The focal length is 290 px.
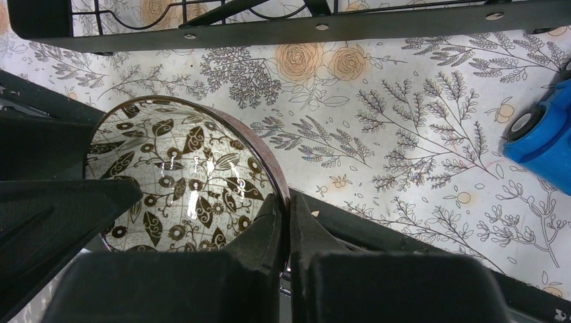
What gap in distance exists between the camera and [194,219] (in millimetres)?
192

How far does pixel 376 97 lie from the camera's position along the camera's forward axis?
0.230 meters

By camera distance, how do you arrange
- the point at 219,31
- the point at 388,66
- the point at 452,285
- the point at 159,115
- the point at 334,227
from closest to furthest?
the point at 452,285
the point at 159,115
the point at 219,31
the point at 388,66
the point at 334,227

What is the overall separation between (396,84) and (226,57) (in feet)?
0.482

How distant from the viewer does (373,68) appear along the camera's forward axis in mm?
228

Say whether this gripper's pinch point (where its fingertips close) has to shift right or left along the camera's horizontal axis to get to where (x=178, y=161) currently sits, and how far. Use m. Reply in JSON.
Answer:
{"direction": "left", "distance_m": 0.068}

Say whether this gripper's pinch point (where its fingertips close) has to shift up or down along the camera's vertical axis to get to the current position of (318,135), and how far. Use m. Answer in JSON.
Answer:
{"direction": "up", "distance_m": 0.043}

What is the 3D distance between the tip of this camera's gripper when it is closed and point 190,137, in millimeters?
70

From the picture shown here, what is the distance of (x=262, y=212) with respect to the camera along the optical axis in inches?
4.52

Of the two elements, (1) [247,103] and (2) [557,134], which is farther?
(1) [247,103]

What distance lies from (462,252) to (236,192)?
182mm

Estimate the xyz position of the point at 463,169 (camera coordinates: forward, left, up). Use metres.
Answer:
(0.220, -0.133, -0.004)

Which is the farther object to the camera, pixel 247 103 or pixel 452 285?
pixel 247 103

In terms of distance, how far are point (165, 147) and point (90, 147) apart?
3.9 cm

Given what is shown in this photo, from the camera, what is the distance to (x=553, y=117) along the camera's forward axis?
0.176 m

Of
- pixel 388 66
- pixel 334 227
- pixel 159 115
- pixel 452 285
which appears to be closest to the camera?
pixel 452 285

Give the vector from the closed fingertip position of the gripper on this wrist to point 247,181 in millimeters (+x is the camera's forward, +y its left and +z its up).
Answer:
(28, 24, 8)

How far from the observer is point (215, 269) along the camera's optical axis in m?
0.033

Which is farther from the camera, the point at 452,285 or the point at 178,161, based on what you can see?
the point at 178,161

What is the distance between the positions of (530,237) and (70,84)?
449 millimetres

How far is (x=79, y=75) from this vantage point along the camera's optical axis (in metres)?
0.306

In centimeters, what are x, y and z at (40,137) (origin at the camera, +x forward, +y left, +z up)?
(16.1, 13.9, 1.5)

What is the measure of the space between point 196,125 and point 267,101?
10.0cm

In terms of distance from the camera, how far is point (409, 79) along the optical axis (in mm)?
222

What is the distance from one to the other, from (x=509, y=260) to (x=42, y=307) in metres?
0.509

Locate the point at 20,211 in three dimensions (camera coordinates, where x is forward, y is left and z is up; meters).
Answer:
(0.111, 0.103, -0.018)

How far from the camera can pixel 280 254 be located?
8.7 cm
